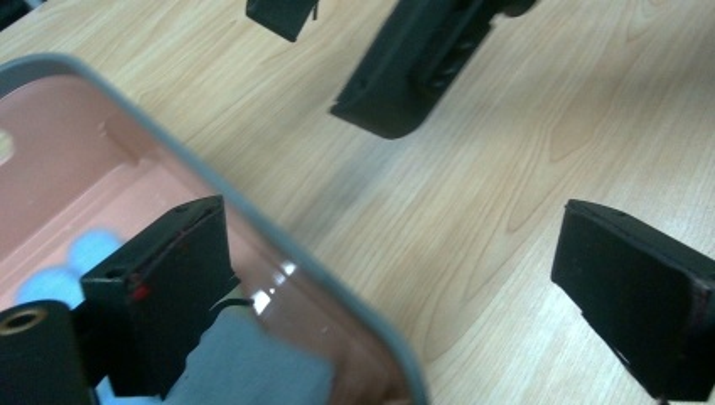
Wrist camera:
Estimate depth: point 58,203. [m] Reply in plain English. Along the camera's viewing axis, point 58,203 is 0.241 meters out.
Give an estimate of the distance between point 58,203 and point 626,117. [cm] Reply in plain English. The Euclidean distance from point 58,203 to point 626,117 measures 38.4 centimeters.
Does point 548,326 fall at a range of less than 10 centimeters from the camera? no
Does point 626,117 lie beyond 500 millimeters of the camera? no
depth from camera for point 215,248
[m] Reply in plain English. From the lens, point 215,248 is about 0.086 meters away.
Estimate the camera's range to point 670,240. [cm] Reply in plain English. Point 670,240 is at a depth of 7.1 centimeters.
